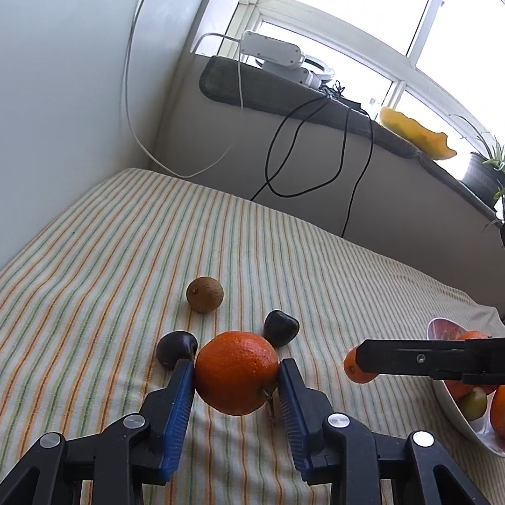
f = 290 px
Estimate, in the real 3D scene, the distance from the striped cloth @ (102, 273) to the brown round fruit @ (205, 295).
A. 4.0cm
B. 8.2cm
B
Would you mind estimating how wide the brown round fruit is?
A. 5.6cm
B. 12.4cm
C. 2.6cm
C
